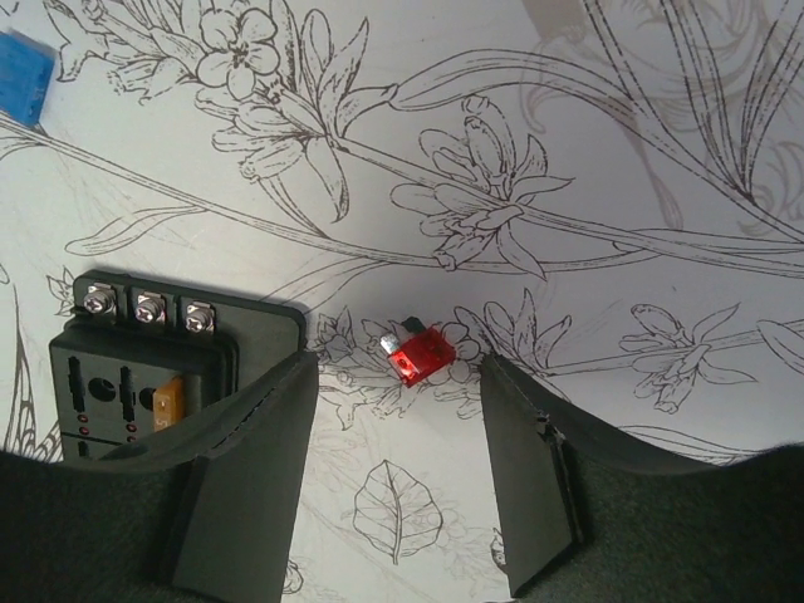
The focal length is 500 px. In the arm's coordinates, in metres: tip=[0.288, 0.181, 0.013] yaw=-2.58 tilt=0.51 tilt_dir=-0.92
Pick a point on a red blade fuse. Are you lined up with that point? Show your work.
Red blade fuse: pixel (425, 352)
Spot straight below the gripper: (388, 359)
Error right in the picture: about 0.012 m
Error up in the picture: about 0.003 m
Picture right, in the arm's axes = (cos(yaw), sin(yaw)) = (cos(-2.58), sin(-2.58)) = (-0.846, -0.533)
Picture up, in the arm's axes = (-sin(yaw), cos(yaw)) = (0.533, -0.846)
Move = error right * picture right + error up * picture up = 0.012 * (-0.846, -0.533) + 0.003 * (0.533, -0.846) = (-0.009, -0.009) m
New position = tip + move = (0.288, 0.181) + (-0.009, -0.009) = (0.279, 0.172) m
Distance to move = sqrt((-0.009)^2 + (-0.009)^2) = 0.013 m
Lined up (within 0.02 m)? 0.013 < 0.02, so yes
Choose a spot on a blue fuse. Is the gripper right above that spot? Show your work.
Blue fuse: pixel (27, 68)
Spot straight below the gripper: (388, 359)
Error right in the picture: about -0.091 m
Error up in the picture: about 0.082 m
Picture right, in the arm's axes = (cos(yaw), sin(yaw)) = (cos(-2.58), sin(-2.58)) = (-0.846, -0.533)
Picture up, in the arm's axes = (-sin(yaw), cos(yaw)) = (0.533, -0.846)
Move = error right * picture right + error up * picture up = -0.091 * (-0.846, -0.533) + 0.082 * (0.533, -0.846) = (0.121, -0.021) m
New position = tip + move = (0.288, 0.181) + (0.121, -0.021) = (0.409, 0.160) m
Distance to move = sqrt(0.121^2 + (-0.021)^2) = 0.123 m
Lined up (within 0.02 m)? 0.123 >= 0.02, so no
